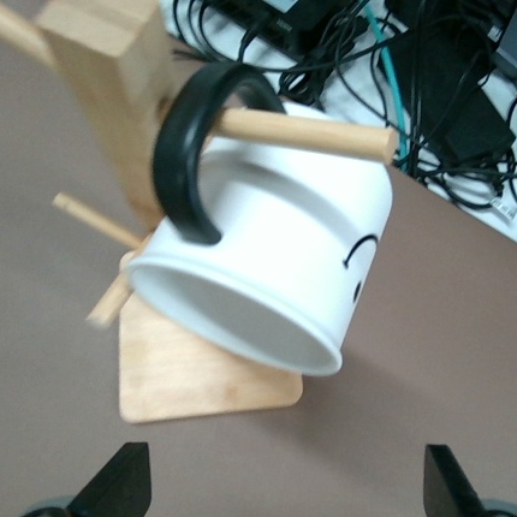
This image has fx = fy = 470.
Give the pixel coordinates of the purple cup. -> I can't tell, because I don't see any purple cup.
